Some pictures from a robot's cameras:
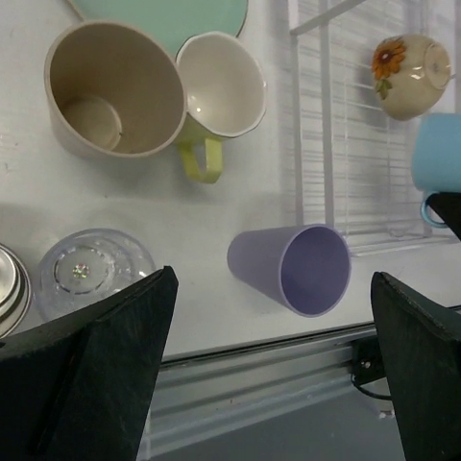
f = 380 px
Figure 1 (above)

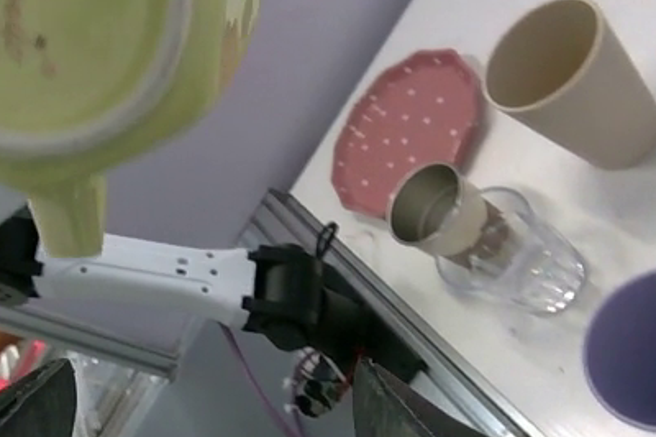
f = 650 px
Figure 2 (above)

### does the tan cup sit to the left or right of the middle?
Right.

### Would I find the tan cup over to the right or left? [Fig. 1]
Left.

